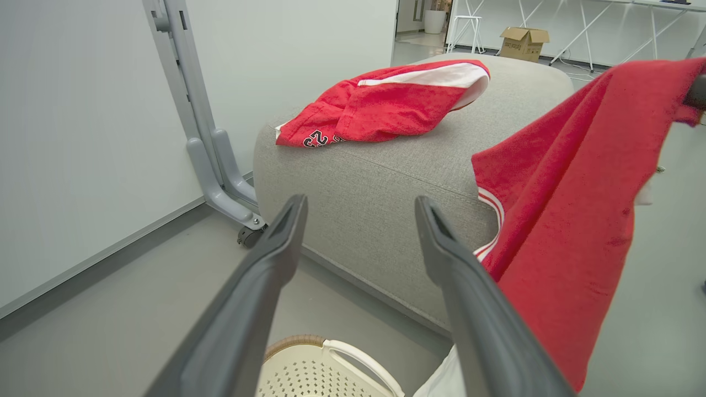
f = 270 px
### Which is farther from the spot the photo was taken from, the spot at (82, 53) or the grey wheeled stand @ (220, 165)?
The grey wheeled stand @ (220, 165)

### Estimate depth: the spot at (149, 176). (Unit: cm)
~57.8 centimetres

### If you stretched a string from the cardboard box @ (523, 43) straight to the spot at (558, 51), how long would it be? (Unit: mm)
~563 millimetres

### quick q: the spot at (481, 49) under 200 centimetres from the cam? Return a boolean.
False

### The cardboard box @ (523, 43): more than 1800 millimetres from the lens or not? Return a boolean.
True

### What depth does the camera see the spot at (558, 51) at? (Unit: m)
~2.714 metres

